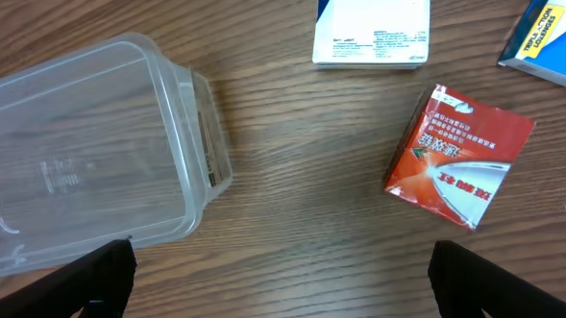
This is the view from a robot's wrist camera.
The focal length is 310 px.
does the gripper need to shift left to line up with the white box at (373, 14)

No.

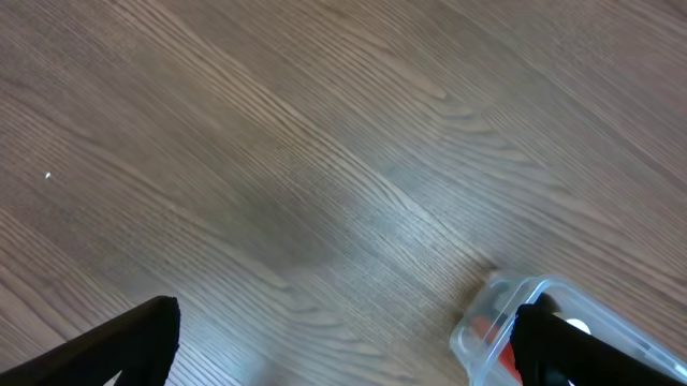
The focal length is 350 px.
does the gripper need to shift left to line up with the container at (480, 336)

No.

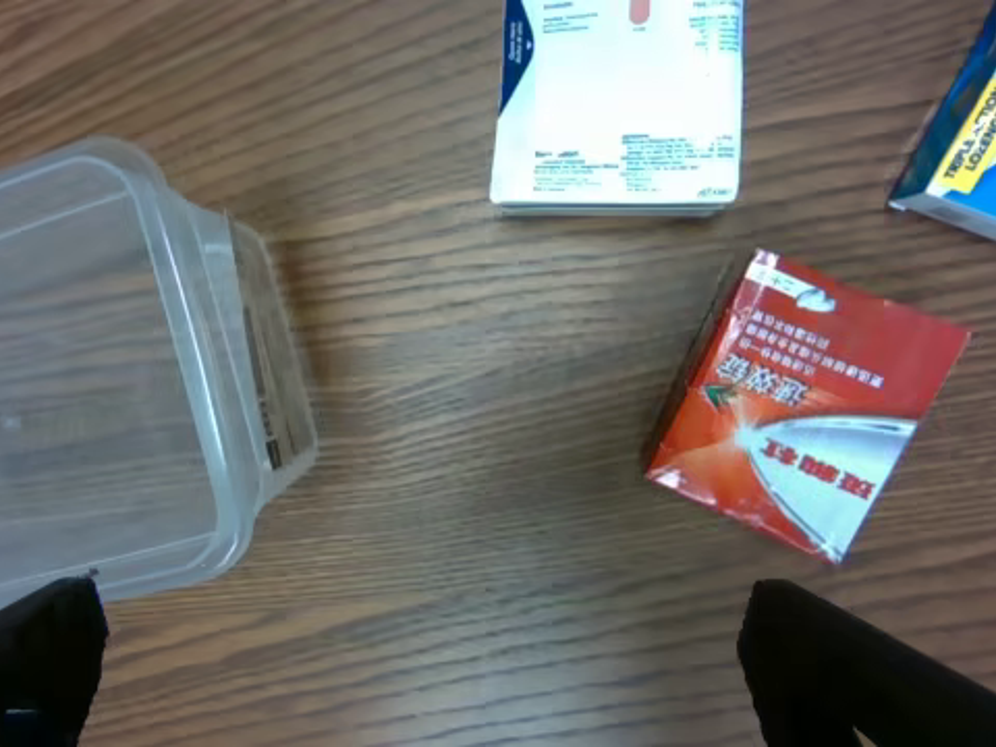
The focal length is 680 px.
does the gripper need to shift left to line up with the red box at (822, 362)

No.

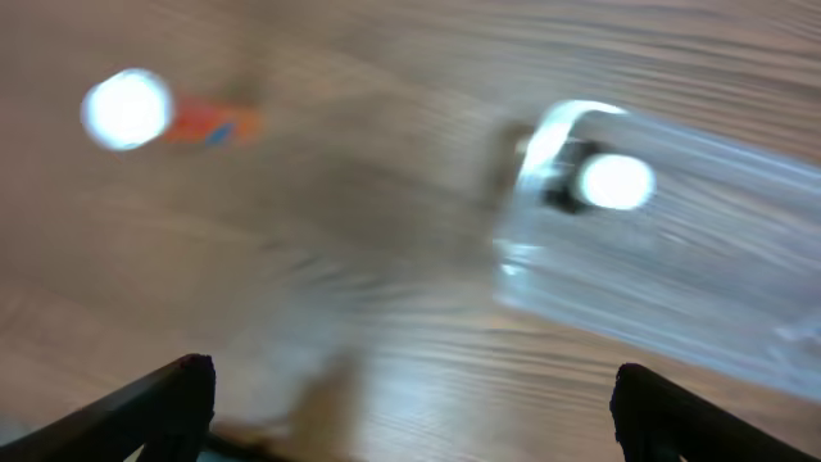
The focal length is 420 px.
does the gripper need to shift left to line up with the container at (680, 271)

No.

